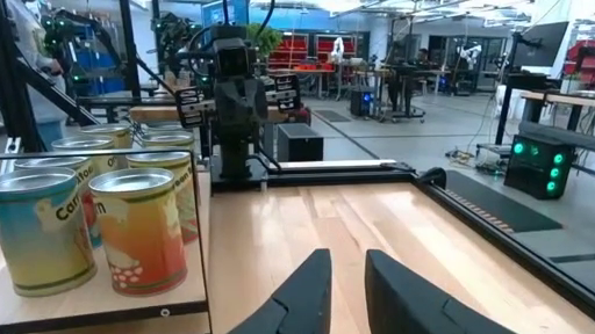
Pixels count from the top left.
[request] Could you tell me how far to the left or right the yellow-green can located at (172,161) is from the fingers? Answer in cm. A rough figure will do. Don't use digits.
[reply] left by sixteen centimetres
[request] Which way is the silver-topped can located at (77,162), left or right of the gripper jaws?
[reply] left
[request] Distance from the jaw tips to the silver-topped can located at (77,162) along the approach axis? Answer in cm. A rough figure will do. Don't use digits.
[reply] twenty-seven centimetres
